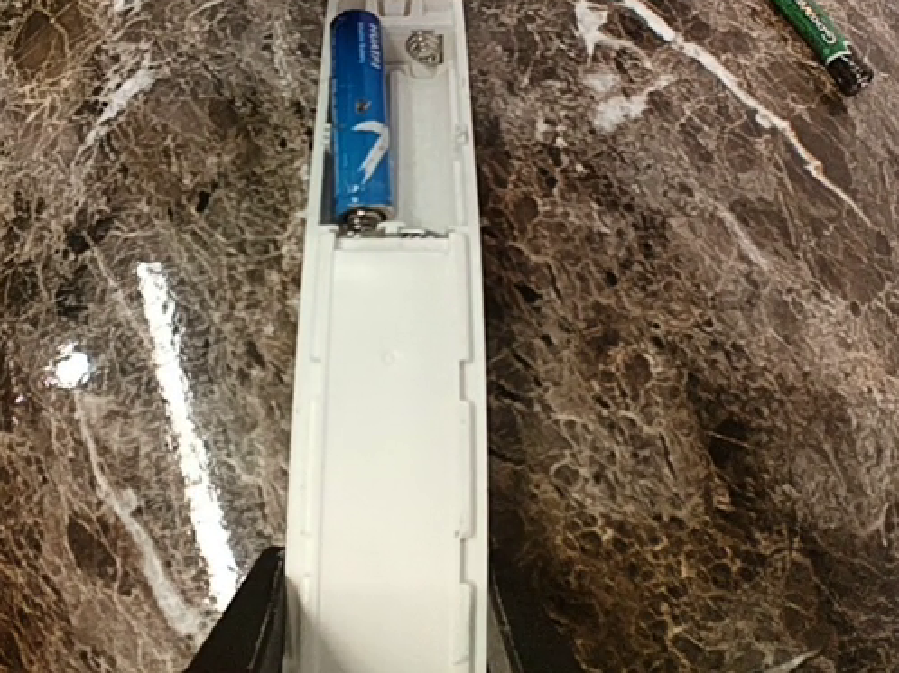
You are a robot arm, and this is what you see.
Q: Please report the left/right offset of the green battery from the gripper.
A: From here, 117 millimeters to the right.
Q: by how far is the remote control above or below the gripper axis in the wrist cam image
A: Target offset 28 millimeters up.
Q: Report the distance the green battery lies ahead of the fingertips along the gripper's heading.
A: About 84 millimeters.
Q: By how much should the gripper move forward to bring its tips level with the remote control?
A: Close to 7 millimeters.
